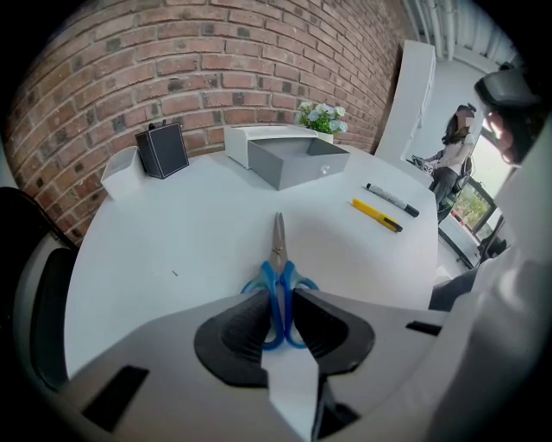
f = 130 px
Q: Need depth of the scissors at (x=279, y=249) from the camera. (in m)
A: Estimated at 0.145 meters.
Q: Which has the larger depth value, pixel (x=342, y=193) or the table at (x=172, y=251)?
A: Pixel (x=342, y=193) is the farther one.
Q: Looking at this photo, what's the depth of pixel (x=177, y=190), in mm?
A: Estimated at 216 millimeters.
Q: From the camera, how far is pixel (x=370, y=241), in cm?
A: Around 16.7 centimeters.
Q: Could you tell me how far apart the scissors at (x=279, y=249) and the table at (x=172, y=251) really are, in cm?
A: Around 12.9 centimeters.
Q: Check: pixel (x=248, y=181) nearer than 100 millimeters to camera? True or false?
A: false
